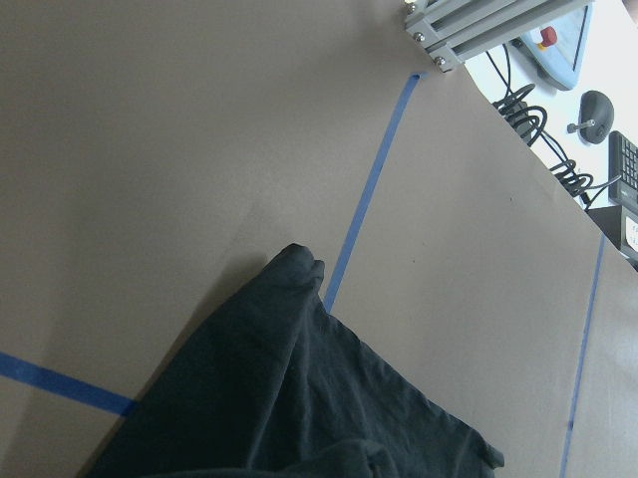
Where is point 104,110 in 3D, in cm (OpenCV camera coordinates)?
(-12.5, -7.7, 26.9)

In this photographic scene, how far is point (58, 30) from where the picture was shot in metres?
0.258

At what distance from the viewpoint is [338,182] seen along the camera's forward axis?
36.9cm

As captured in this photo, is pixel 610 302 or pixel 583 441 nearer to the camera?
pixel 583 441

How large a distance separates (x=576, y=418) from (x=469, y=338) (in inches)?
9.25

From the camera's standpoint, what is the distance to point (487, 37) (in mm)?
400

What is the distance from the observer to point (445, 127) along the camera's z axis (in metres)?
0.455

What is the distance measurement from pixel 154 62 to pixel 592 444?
0.648 meters

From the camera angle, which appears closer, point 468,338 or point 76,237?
point 76,237

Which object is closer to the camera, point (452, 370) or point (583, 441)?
point (452, 370)

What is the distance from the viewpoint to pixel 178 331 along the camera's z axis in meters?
0.284

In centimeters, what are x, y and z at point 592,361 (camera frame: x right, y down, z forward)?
(35.3, 15.6, 59.8)

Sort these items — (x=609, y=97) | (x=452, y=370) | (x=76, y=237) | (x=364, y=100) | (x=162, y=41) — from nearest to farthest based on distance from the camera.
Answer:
1. (x=76, y=237)
2. (x=162, y=41)
3. (x=364, y=100)
4. (x=452, y=370)
5. (x=609, y=97)

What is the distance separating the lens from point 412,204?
0.418 m

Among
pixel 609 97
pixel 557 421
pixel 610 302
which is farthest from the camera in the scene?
pixel 609 97

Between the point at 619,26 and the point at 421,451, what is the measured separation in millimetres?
1071

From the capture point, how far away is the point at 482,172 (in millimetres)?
487

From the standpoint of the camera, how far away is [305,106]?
0.356 metres

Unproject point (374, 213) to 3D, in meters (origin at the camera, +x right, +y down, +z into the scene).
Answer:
(0.046, -0.024, 0.390)

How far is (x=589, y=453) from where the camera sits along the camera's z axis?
0.574 metres

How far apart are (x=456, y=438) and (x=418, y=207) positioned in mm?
212

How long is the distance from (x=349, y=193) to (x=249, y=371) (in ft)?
0.540

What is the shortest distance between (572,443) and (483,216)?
30.7 cm
